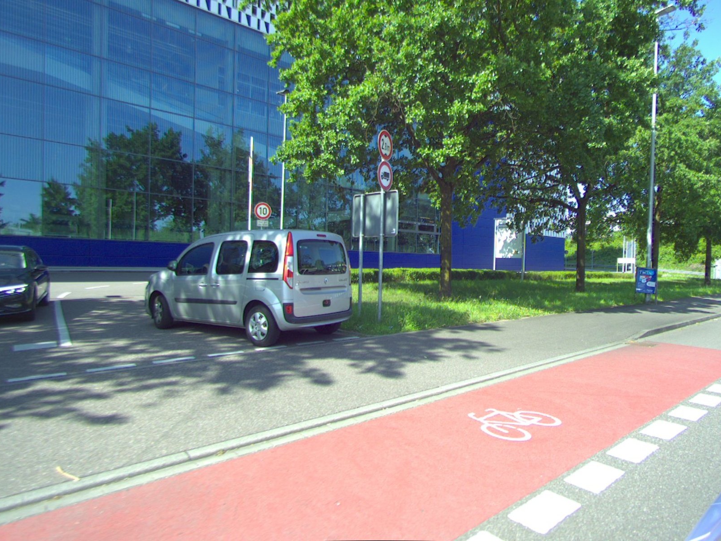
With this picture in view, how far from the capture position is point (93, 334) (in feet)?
25.6

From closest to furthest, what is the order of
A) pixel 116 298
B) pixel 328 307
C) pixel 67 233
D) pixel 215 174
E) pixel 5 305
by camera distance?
pixel 328 307 → pixel 5 305 → pixel 116 298 → pixel 67 233 → pixel 215 174

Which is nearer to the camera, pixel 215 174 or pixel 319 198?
pixel 215 174

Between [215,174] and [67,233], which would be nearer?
[67,233]

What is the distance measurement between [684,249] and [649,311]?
2912cm

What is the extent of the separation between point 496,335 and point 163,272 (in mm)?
6400

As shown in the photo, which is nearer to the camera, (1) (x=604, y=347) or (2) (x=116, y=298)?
(1) (x=604, y=347)

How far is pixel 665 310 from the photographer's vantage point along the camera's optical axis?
13.2 metres

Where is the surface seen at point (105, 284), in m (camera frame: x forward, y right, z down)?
(18.74, -10.36, 0.54)

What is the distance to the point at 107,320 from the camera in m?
9.31

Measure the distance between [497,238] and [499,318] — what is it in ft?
67.9

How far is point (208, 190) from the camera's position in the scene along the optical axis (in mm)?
47936

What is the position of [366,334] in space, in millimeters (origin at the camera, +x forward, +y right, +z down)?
(8170, 122, 1129)

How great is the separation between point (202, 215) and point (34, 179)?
899 inches

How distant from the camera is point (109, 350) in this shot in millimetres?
6551

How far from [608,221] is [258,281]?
28695 millimetres

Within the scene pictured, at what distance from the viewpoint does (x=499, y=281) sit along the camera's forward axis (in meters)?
24.7

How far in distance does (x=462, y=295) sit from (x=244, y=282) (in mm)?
12553

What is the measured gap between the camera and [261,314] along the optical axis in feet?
22.7

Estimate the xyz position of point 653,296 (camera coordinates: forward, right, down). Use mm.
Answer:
(16763, 11329, 972)

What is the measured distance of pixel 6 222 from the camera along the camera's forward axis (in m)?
24.6

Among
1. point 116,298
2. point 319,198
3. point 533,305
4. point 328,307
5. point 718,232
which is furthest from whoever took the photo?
point 319,198

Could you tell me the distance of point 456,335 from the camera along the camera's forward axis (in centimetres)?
840
